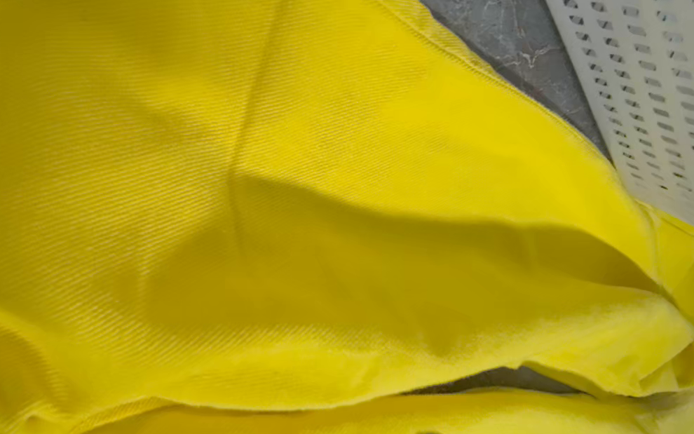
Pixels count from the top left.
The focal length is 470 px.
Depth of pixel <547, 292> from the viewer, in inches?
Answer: 11.4 inches
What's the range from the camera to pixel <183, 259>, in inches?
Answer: 5.2 inches
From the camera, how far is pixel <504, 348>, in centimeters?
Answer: 22.2 centimeters
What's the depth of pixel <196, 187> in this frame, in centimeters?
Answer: 14.1 centimeters
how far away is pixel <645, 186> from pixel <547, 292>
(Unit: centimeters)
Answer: 10.4 centimeters
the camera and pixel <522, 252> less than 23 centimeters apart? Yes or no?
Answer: No
